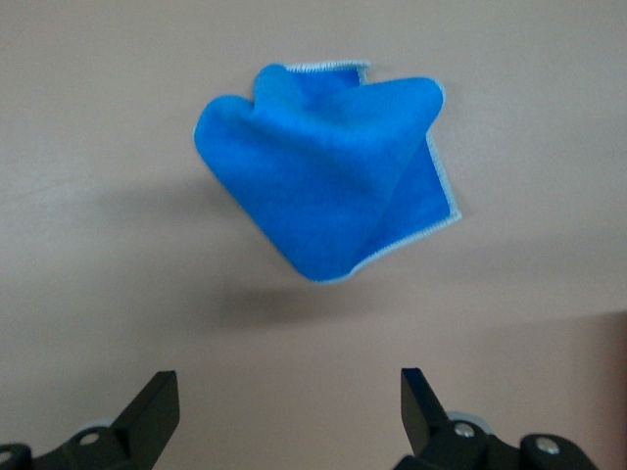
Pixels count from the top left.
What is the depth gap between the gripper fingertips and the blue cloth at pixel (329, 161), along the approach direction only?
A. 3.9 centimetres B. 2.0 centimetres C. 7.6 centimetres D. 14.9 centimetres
C
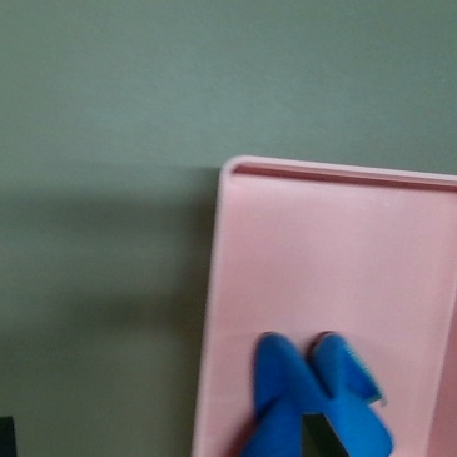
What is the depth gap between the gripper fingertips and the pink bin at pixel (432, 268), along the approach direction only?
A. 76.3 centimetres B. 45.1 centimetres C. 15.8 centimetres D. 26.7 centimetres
D
